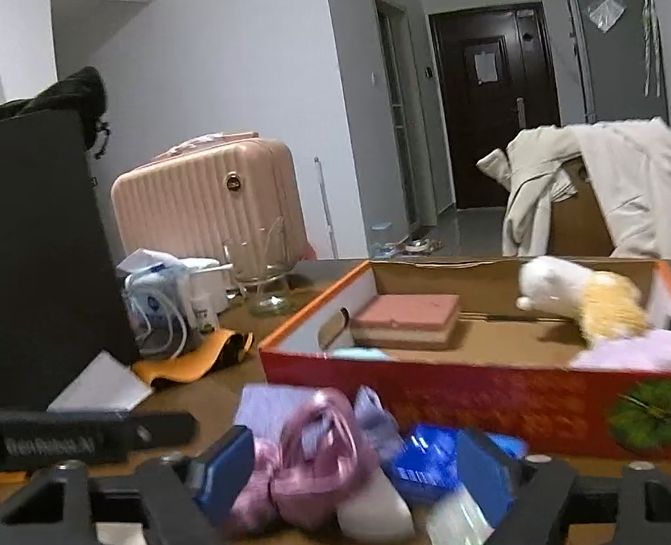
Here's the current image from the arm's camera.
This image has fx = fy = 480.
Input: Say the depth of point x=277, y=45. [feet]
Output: Point x=277, y=45 sits about 9.2 feet away.
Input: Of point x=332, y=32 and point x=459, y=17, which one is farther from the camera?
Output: The more distant is point x=459, y=17.
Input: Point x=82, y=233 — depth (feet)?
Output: Roughly 1.6 feet from the viewpoint.
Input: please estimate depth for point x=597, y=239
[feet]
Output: That's 3.5 feet.
